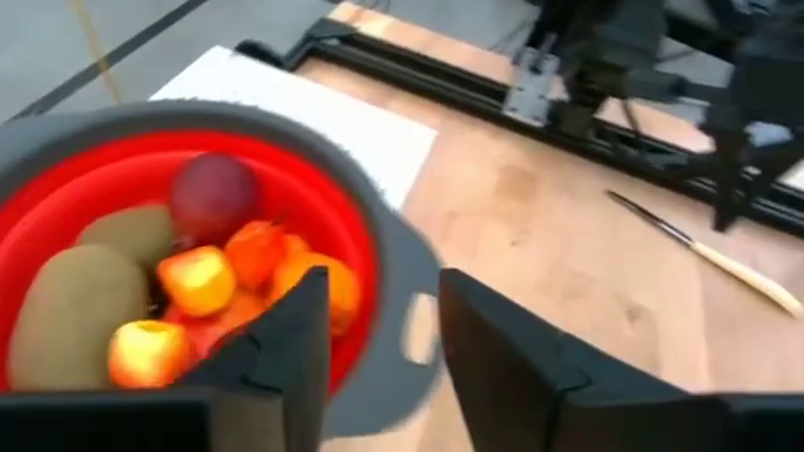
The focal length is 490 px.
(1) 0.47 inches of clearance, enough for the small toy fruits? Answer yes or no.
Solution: no
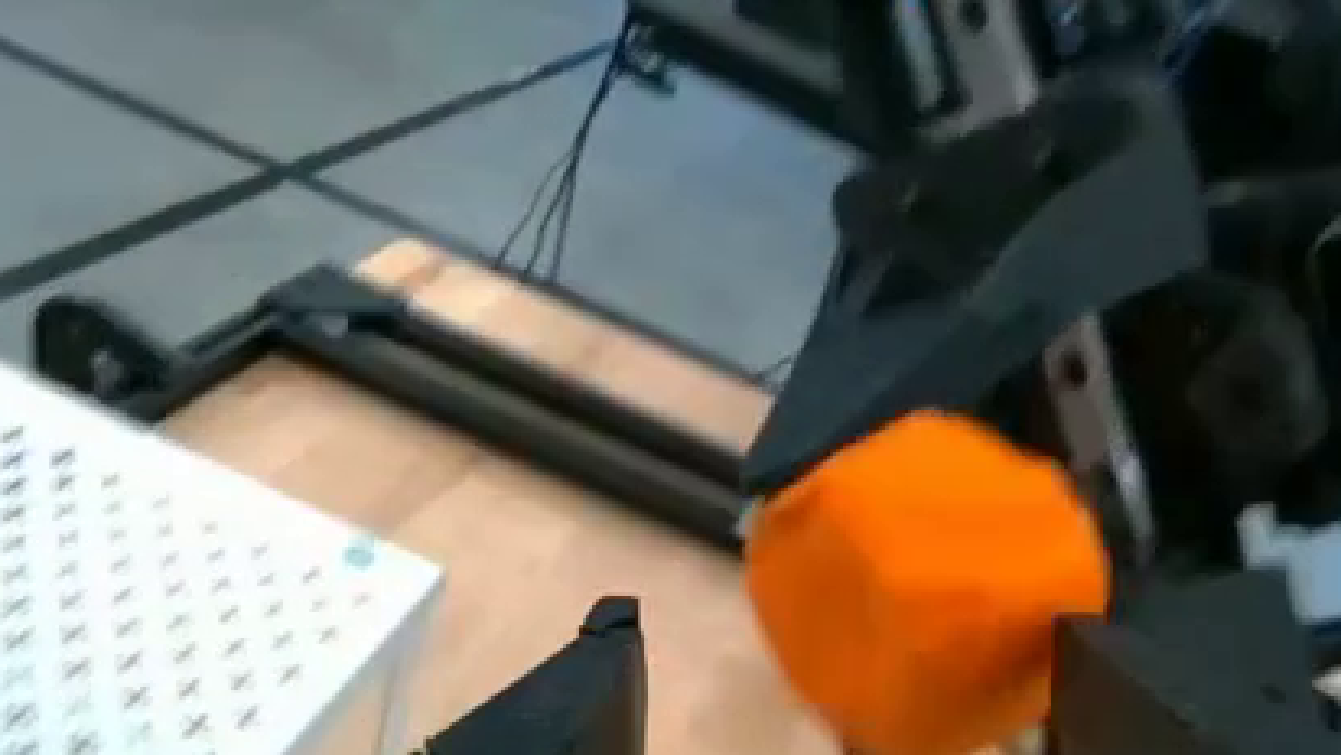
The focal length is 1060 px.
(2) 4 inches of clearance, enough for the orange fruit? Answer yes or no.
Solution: yes
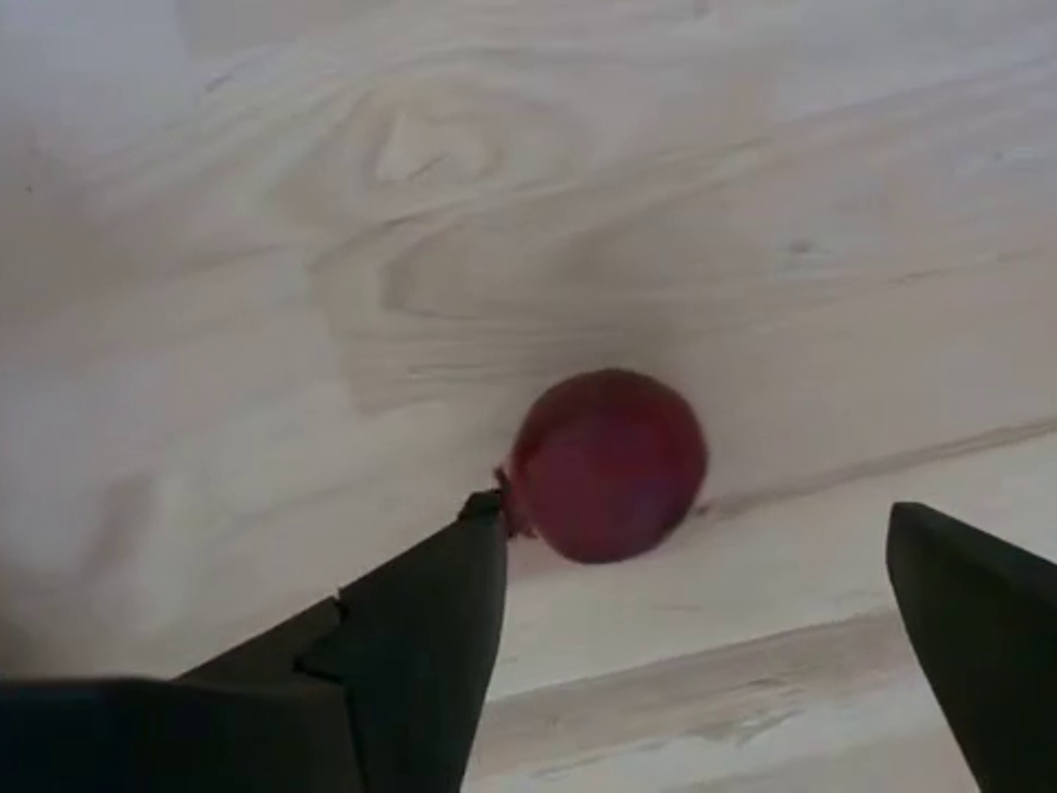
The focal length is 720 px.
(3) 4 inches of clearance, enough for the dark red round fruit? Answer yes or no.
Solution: yes
